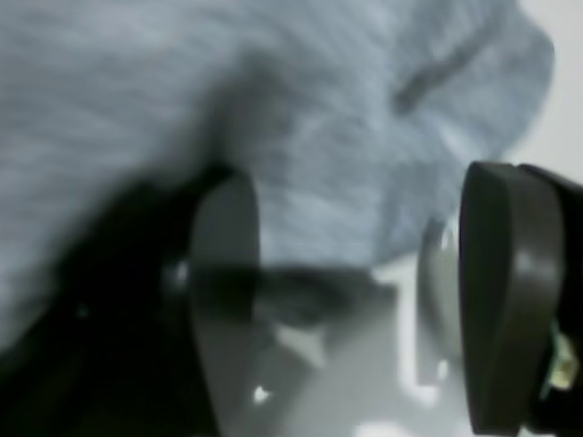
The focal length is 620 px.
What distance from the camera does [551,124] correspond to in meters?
0.192

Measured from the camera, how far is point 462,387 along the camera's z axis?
176 mm

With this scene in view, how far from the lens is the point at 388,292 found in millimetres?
177

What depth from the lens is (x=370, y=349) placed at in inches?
6.93

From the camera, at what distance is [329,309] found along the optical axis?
176 mm

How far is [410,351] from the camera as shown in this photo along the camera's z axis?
6.95 inches

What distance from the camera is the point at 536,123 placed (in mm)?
189
